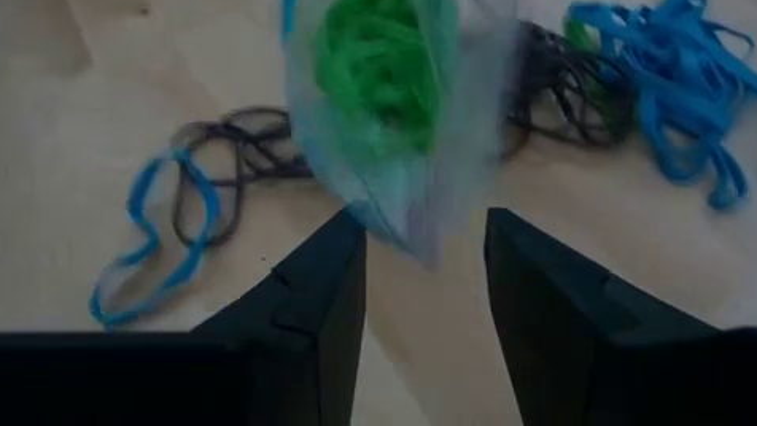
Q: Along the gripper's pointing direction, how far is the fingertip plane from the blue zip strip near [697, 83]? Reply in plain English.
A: Roughly 126 mm.
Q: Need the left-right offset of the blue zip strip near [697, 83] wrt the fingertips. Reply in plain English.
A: Maybe 134 mm to the right.
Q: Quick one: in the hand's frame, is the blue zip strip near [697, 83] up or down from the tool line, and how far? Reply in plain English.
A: Offset is 1 mm up.
